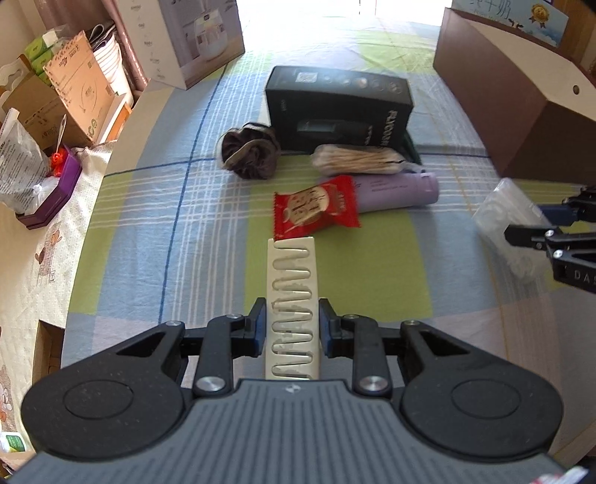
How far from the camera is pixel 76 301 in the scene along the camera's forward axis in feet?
0.702

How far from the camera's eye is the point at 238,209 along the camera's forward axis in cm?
25.1

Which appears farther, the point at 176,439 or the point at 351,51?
the point at 351,51

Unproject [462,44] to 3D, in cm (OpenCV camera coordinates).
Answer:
(22.7, -25.8, 25.2)

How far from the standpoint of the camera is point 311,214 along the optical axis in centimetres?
21.3

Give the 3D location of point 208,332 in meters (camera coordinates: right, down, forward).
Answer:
(-0.029, 0.033, 0.089)

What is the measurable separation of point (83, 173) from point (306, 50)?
765 mm

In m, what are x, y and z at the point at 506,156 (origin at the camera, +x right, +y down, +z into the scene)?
(0.238, -0.089, 0.231)

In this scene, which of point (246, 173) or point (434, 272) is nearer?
point (434, 272)

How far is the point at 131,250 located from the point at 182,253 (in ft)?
0.191

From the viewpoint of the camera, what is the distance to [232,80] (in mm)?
352

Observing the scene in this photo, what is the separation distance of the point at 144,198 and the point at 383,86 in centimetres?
26.0

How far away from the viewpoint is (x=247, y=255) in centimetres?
22.9

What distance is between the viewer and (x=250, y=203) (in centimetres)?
25.3

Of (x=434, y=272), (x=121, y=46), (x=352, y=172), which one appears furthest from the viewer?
(x=121, y=46)

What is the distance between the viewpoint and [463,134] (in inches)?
11.09

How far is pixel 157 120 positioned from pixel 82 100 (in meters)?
0.820

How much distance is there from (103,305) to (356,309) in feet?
0.745

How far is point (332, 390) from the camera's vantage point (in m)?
0.058

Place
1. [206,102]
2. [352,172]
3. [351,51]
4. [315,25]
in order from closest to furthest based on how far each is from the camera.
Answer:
1. [352,172]
2. [206,102]
3. [351,51]
4. [315,25]

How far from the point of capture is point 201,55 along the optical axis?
32.8cm

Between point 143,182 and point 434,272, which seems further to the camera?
point 143,182

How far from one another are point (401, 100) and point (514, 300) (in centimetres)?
20.5
